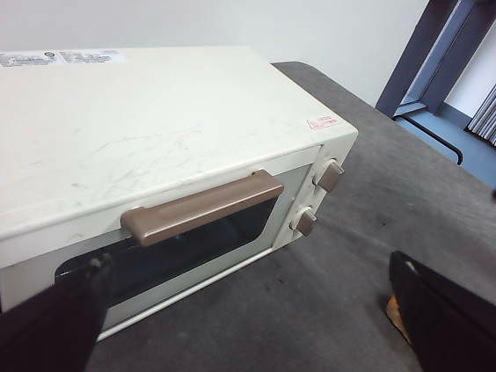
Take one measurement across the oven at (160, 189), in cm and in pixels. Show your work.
Real size ≈ 28.5 cm
Endpoints: (157, 47), (164, 307)
Apparent size = √((164 − 157)² + (307 − 47)²) = 260 px
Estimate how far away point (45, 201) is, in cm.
24.4
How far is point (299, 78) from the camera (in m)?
1.09
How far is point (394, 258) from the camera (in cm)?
11.3
